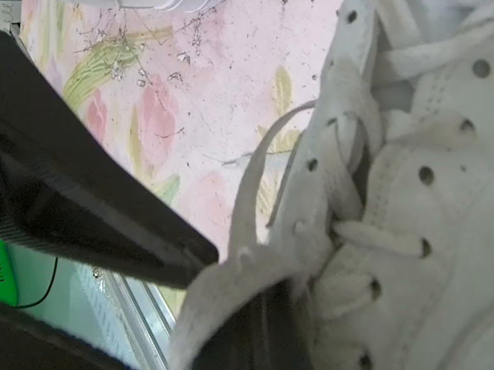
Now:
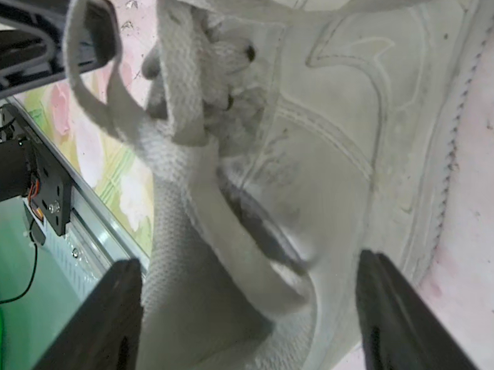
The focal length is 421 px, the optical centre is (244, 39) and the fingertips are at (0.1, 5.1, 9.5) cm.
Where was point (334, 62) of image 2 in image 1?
out of view
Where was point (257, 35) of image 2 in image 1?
[376, 340]
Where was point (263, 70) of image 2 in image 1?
out of view
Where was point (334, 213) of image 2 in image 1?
out of view
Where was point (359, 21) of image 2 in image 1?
out of view
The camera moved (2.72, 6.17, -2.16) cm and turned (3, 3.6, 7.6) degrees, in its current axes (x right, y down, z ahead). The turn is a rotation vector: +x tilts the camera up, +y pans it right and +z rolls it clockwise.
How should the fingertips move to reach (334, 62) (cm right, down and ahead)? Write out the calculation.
In image 1: out of view, so can't triangulate
Depth ≈ 11.3 cm
Right of the camera = (x - centre x) × depth / focal length = (334 - 244) × 11.3 / 421 = 2.4 cm
Down from the camera = (y - centre y) × depth / focal length = (62 - 39) × 11.3 / 421 = 0.6 cm
From the fingertips = (right, down, depth) - fingertips = (2.4, 0.6, 11.3) - (0.1, 5.1, 9.5) = (2.3, -4.5, 1.8) cm
If I closed now, would that point be between the fingertips? no
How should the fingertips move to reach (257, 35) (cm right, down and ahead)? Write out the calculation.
In image 1: (376, 340)
Lens distortion: small
Without the rotation = (376, 340) rotated by (-3, -3.6, -7.6) degrees = (392, 349)
Shift in y = 349 - 35 = 314 px
Pixels from centre = 349 - 39 = 310 px
Depth = (focal length × move down - pixels from centre × move ahead) / shift = (421 × 6.17 - 310 × (-2.16)) / 314 = (2597.57 - (-669.6)) / 314 = 3267.17 / 314 = 10.4 cm
Right of the camera = (x - centre x) × depth / focal length = (257 - 244) × 10.4 / 421 = 0.3 cm
Down from the camera = (y - centre y) × depth / focal length = (35 - 39) × 10.4 / 421 = -0.1 cm
From the fingertips = (right, down, depth) - fingertips = (0.3, -0.1, 10.4) - (0.1, 5.1, 9.5) = (0.2, -5.2, 0.9) cm
If I closed now, would that point be between the fingertips? no
